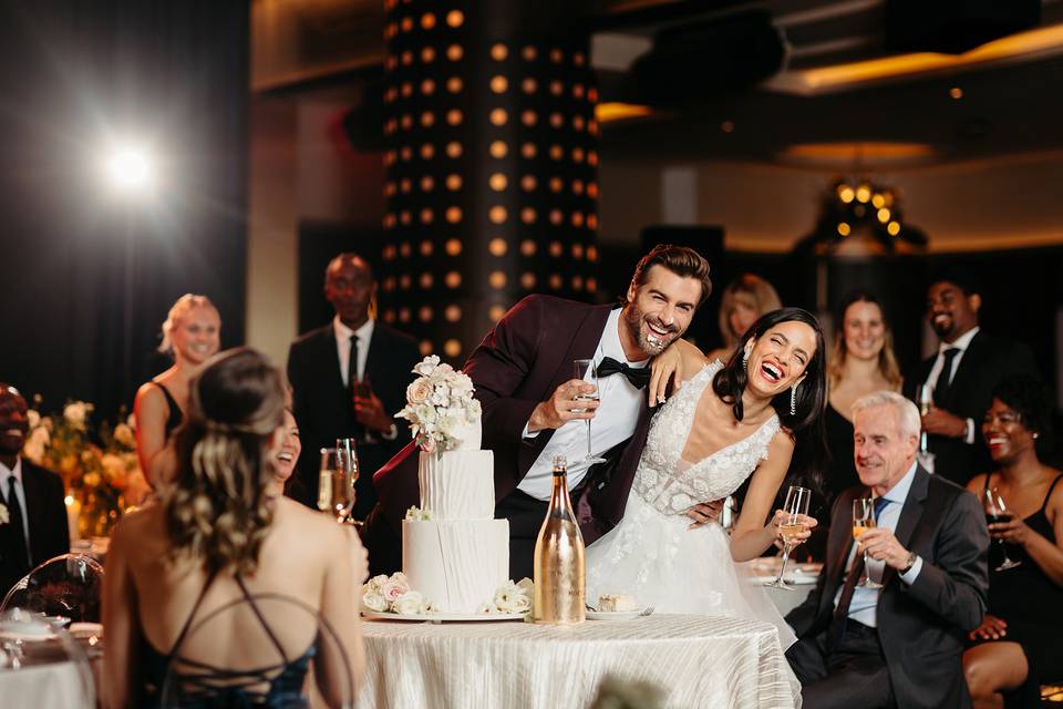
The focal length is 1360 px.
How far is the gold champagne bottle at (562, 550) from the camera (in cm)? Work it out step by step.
Endpoints: (559, 456), (558, 624)
Physical size ≈ 38.2 cm
Size in the image = sqrt((559 - 558)^2 + (624 - 456)^2) = 168 px
Depth = focal length * physical size / size in the image = 1360 * 38.2 / 168 = 309.2 cm
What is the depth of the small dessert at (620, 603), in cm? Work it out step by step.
Endpoints: (596, 605), (638, 605)
Physical size ≈ 10.0 cm
Size in the image = 638 - 596 = 42 px
Depth = focal length * physical size / size in the image = 1360 * 10.0 / 42 = 323.8 cm
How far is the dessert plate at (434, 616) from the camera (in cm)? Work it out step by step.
Endpoints: (362, 616), (526, 618)
Physical size ≈ 37.9 cm
Size in the image = sqrt((526 - 362)^2 + (618 - 616)^2) = 164 px
Depth = focal length * physical size / size in the image = 1360 * 37.9 / 164 = 314.3 cm
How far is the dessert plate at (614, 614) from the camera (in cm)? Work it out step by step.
Endpoints: (585, 612), (649, 614)
Physical size ≈ 15.3 cm
Size in the image = sqrt((649 - 585)^2 + (614 - 612)^2) = 64 px
Depth = focal length * physical size / size in the image = 1360 * 15.3 / 64 = 325.1 cm
